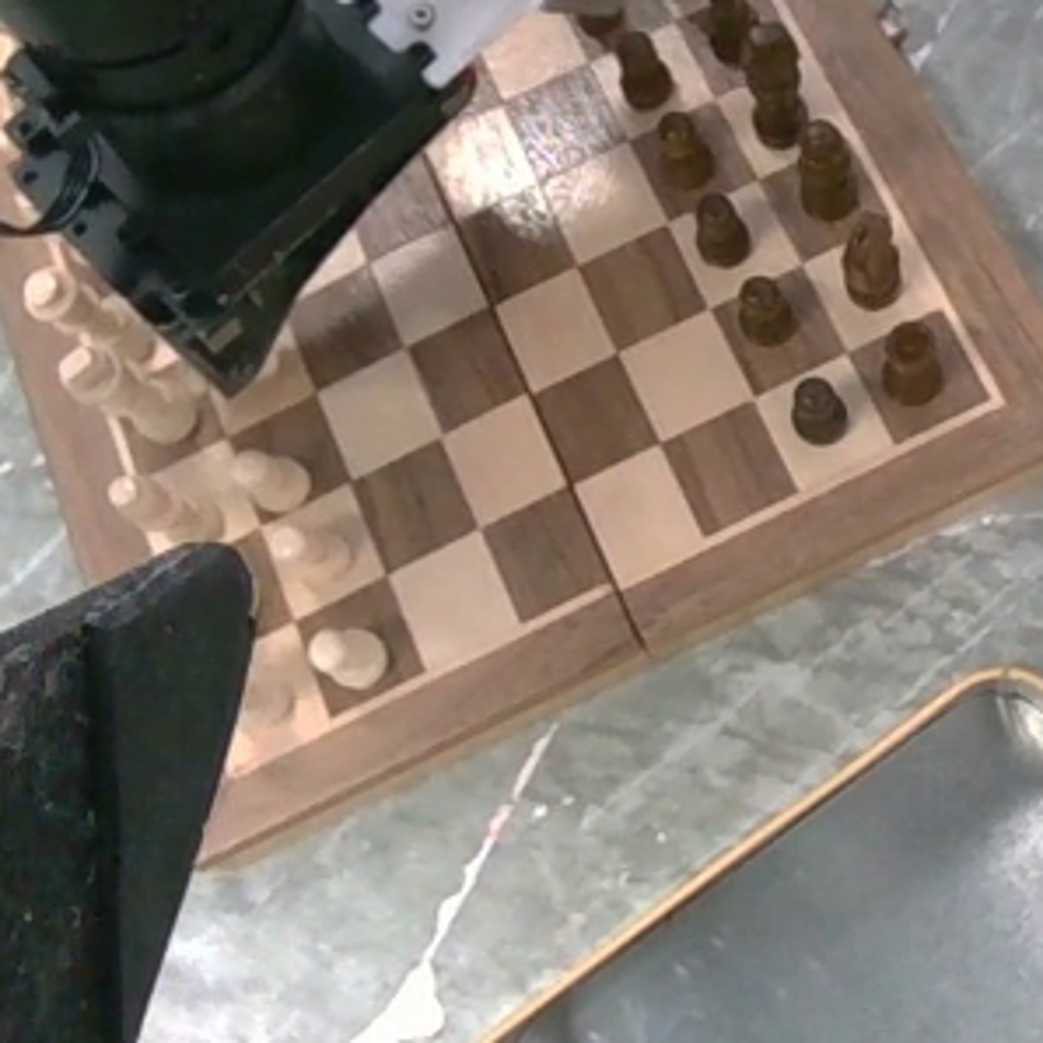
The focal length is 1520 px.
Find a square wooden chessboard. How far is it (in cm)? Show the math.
Pixel: (519, 397)
Edges: (59, 493), (901, 58)
Span in the image = √((901 - 59)² + (493 - 58)²) = 948 px
True span ≈ 28.7 cm
Depth = focal length · true span / span in the image = 1520 · 28.7 / 948 = 46.0 cm
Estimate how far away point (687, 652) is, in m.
0.443
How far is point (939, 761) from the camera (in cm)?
42.1
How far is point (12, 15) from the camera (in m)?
0.291
